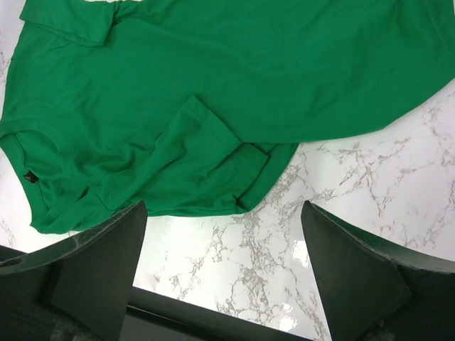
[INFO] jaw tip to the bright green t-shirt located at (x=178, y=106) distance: 24 centimeters.
